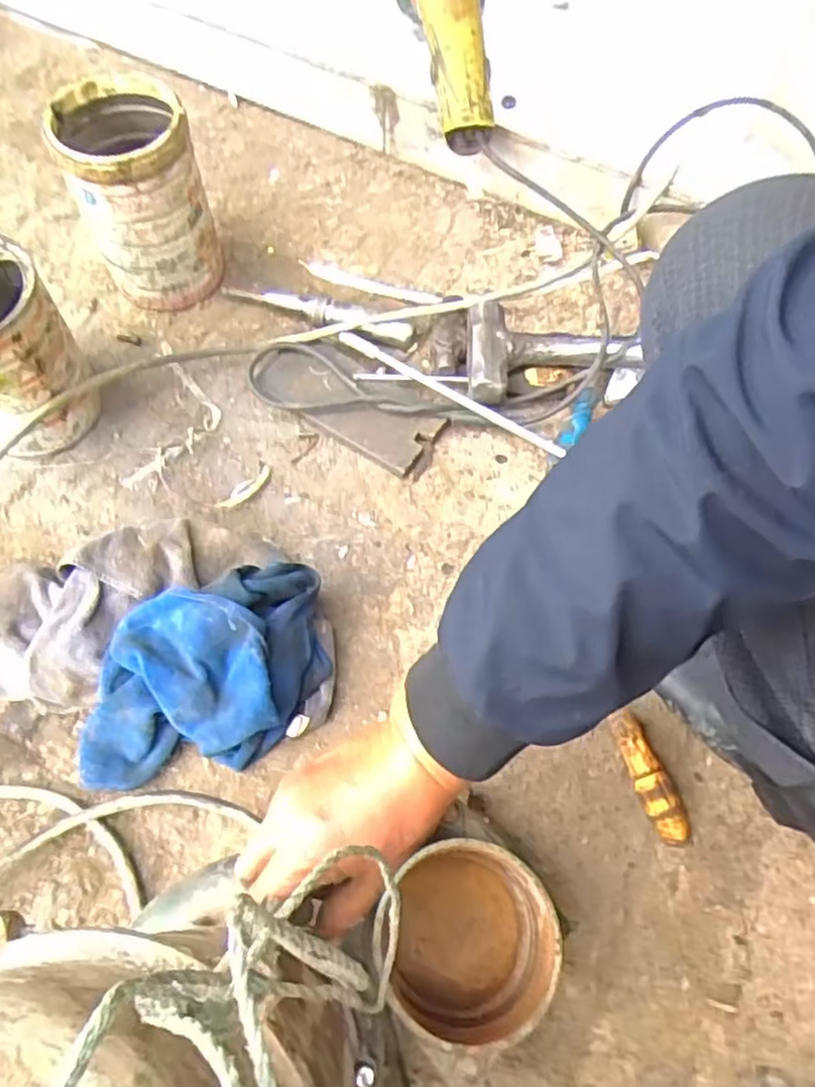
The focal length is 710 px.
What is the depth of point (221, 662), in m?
0.53
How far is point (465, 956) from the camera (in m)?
0.38
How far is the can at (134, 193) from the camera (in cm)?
76.3
